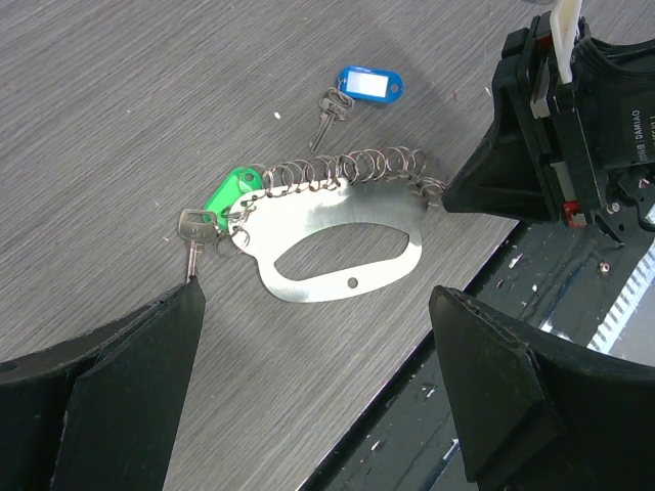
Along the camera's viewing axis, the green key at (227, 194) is 10.3in out.
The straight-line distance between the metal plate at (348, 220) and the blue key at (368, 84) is 4.0in.
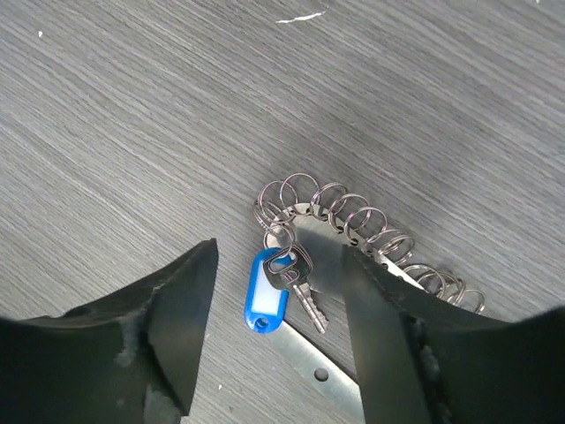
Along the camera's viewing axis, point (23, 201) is 8.6in out.
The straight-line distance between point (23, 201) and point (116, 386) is 8.2in.
